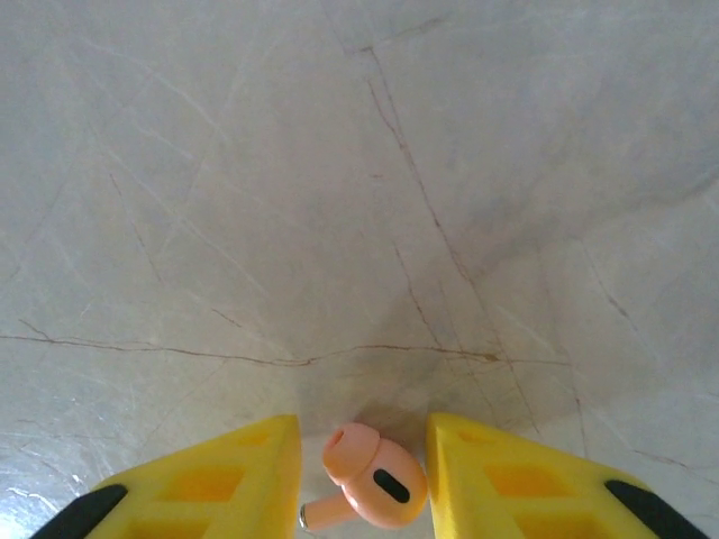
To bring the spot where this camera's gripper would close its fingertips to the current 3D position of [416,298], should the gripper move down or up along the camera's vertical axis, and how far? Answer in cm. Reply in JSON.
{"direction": "up", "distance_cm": 3.0}

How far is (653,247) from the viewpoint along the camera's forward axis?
0.236 feet

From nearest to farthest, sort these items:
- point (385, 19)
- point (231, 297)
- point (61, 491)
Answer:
point (385, 19)
point (231, 297)
point (61, 491)

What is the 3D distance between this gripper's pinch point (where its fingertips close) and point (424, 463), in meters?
0.015

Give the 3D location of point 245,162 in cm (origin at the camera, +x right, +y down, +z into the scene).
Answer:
(-1.9, -1.9, 7.7)

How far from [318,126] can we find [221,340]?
4.8cm

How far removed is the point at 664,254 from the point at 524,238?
23mm

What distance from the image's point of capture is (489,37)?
64mm

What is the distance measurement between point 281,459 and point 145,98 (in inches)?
2.60

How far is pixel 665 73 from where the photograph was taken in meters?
0.063

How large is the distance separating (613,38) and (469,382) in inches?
2.44

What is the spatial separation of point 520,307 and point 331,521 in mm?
62

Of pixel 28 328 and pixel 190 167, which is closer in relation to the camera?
pixel 190 167

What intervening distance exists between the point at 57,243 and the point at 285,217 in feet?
0.160

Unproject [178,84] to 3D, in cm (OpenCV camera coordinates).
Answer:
(-2.9, -3.1, 7.3)

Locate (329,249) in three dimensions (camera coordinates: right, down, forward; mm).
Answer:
(-4, -4, 81)

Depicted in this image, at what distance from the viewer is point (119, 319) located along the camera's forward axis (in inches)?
3.69

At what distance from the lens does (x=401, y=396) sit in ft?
0.297

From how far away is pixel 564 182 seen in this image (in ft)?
0.231

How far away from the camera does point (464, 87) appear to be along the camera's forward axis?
0.067 metres

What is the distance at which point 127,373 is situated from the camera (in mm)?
99

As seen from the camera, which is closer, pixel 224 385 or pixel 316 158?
pixel 316 158

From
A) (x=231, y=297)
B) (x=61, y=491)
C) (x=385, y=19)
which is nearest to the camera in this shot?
(x=385, y=19)

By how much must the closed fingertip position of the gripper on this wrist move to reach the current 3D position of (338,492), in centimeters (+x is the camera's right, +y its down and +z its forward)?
(-0.5, 1.7, 1.0)

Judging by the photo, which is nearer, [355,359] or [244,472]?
[244,472]

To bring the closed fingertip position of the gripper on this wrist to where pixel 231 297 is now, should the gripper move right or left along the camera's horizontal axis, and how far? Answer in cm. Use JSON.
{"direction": "left", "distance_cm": 2.6}

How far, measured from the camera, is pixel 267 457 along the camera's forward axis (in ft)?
0.235
